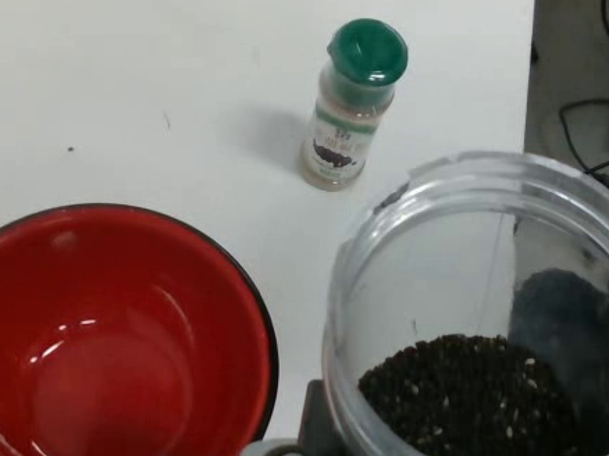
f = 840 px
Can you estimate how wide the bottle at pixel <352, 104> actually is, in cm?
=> Approximately 3.3 cm.
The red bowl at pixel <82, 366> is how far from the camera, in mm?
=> Depth: 416 mm.
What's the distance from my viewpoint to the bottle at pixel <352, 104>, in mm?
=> Approximately 406 mm.
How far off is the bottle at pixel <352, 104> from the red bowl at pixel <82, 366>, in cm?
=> That's roughly 18.4 cm.
